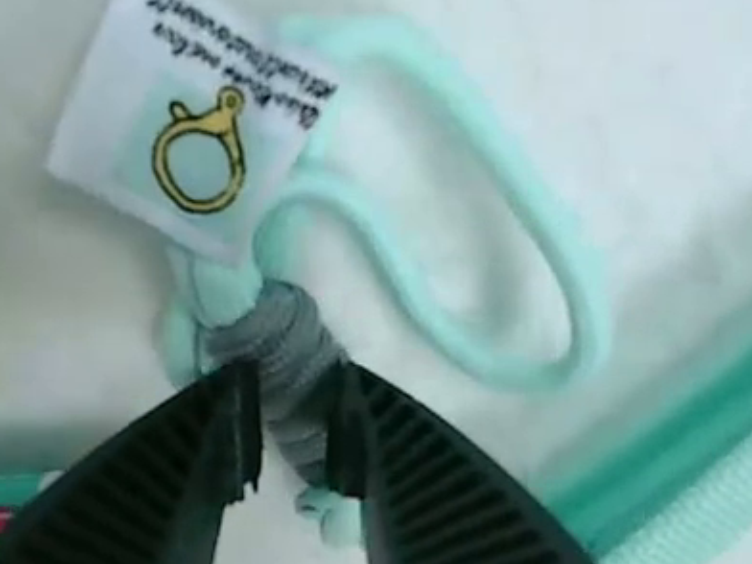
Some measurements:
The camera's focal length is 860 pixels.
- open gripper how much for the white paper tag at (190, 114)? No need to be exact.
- In reality, the white paper tag at (190, 114) is 3 cm wide.
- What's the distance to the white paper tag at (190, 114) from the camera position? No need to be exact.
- The range from the camera to the white paper tag at (190, 114) is 12 cm.
